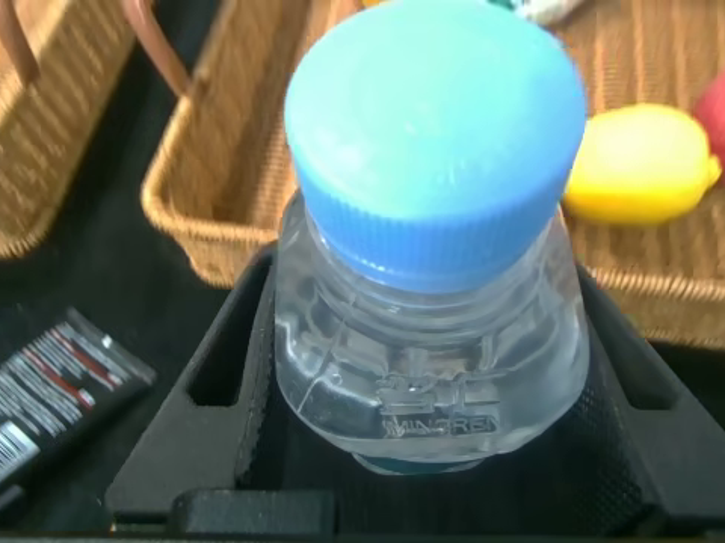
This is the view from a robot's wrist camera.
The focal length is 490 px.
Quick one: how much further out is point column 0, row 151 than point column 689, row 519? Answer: 22.2 centimeters
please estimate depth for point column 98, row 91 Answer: 37.0 centimeters
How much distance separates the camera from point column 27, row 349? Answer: 29.8 centimeters
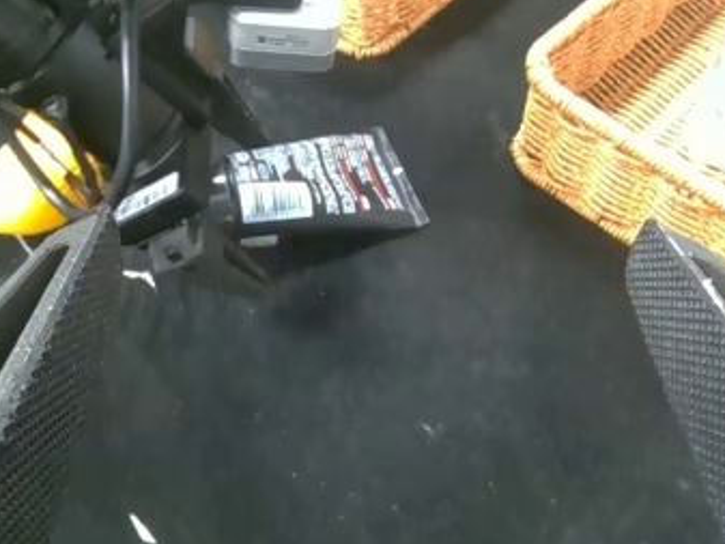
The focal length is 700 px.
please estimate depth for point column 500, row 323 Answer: 35.0 centimeters
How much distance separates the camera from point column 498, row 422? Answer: 32.5 centimeters
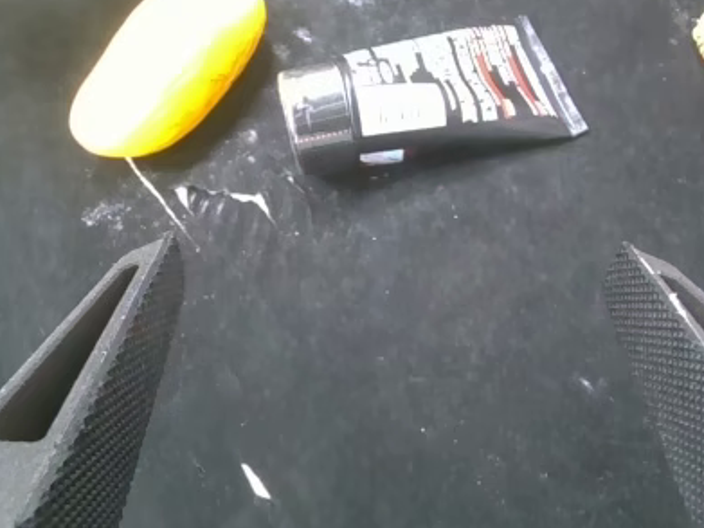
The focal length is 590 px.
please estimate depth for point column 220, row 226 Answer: 29.3 centimeters
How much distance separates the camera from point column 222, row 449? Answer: 24.6 centimeters
